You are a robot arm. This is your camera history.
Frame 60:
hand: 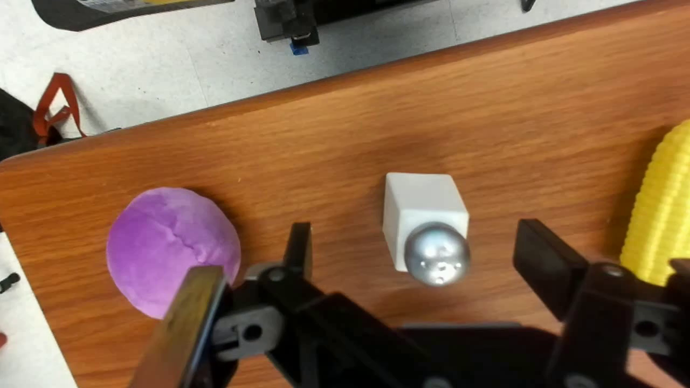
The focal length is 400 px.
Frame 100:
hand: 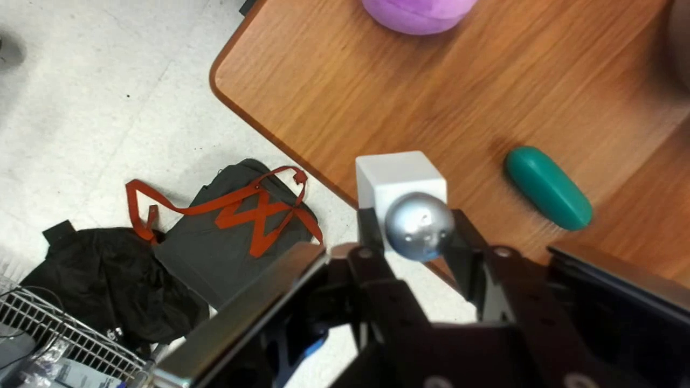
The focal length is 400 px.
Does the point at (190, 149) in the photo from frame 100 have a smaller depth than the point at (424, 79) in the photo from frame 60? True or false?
False
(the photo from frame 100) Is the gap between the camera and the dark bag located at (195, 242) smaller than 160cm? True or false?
True
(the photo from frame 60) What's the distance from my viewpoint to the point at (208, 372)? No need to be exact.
About 8cm
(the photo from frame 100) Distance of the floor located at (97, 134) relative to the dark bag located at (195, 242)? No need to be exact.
About 35cm
